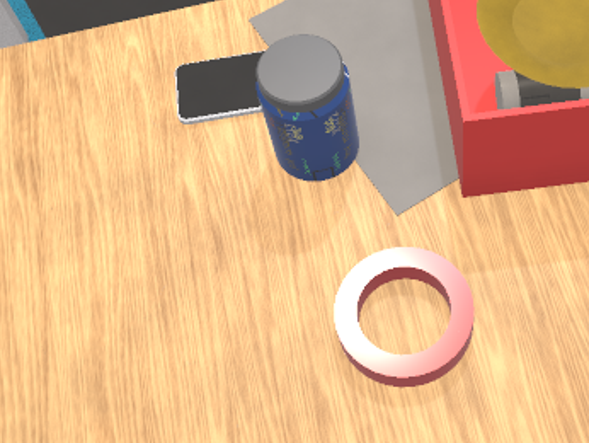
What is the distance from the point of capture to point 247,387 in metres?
0.79

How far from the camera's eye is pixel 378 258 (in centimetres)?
80.4

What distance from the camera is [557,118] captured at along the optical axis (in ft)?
2.44

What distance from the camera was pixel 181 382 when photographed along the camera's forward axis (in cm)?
80.5

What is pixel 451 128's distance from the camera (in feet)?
2.83

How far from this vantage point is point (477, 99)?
2.909 ft

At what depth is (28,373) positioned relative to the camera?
2.718ft
